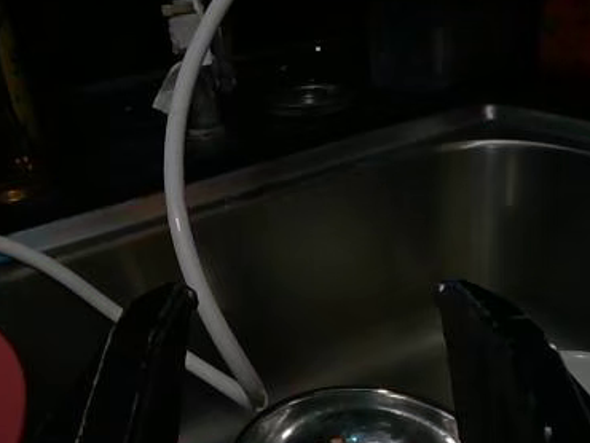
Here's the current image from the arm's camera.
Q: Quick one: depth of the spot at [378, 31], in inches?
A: Roughly 22.7 inches.
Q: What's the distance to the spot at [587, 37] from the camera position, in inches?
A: Roughly 21.6 inches.
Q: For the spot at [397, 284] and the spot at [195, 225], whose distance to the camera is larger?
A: The spot at [397, 284].
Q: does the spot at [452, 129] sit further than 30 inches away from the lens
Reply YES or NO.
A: NO.
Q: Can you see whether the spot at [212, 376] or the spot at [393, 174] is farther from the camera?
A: The spot at [393, 174].
